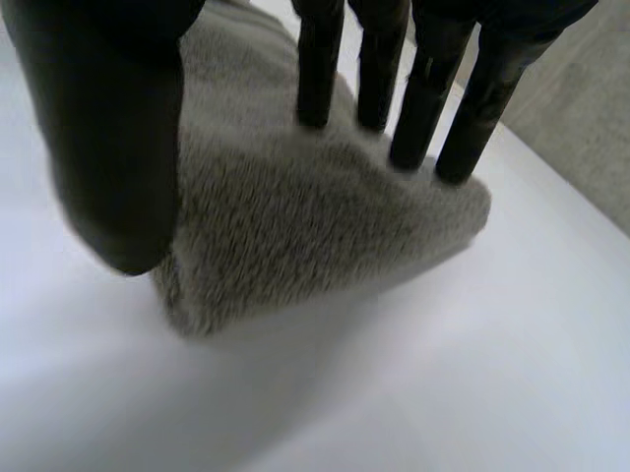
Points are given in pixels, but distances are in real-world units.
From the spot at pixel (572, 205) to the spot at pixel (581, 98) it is 6.5 inches.
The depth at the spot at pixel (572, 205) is 20.0 inches.
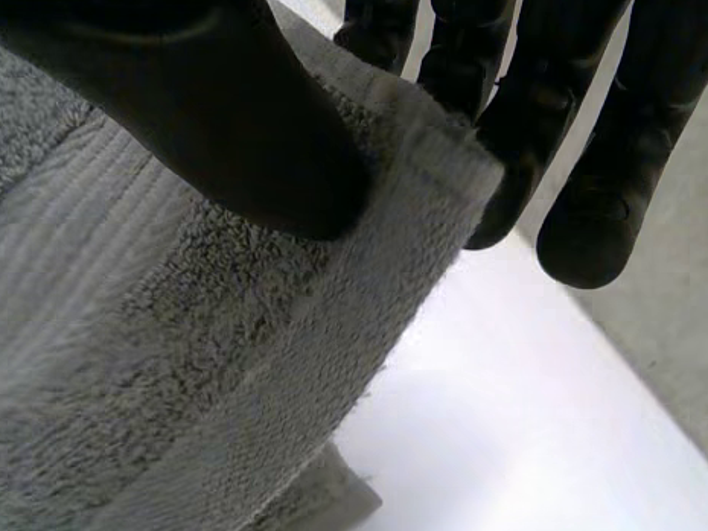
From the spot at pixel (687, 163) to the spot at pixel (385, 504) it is 16.0 inches.
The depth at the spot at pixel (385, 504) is 13.5 inches.
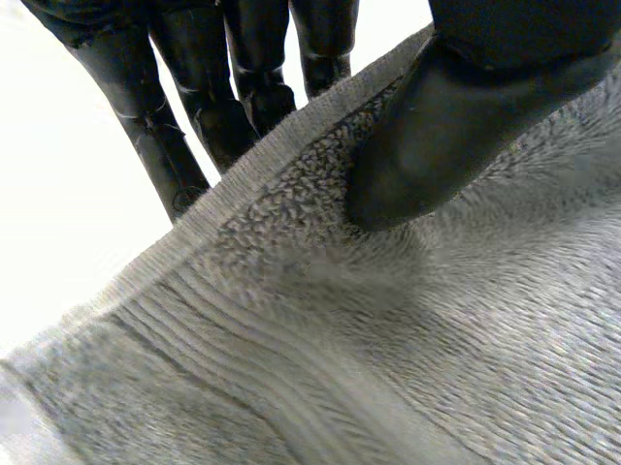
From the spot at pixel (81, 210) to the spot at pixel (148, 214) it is 4.1 inches.
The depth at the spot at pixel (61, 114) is 18.6 inches.
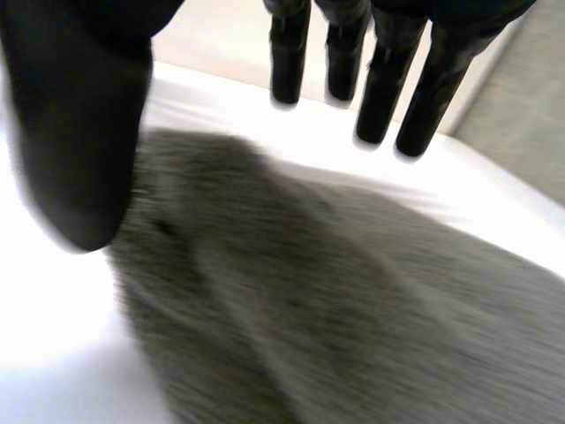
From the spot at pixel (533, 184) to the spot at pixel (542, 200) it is 2.8 inches.
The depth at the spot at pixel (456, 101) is 31.1 inches.
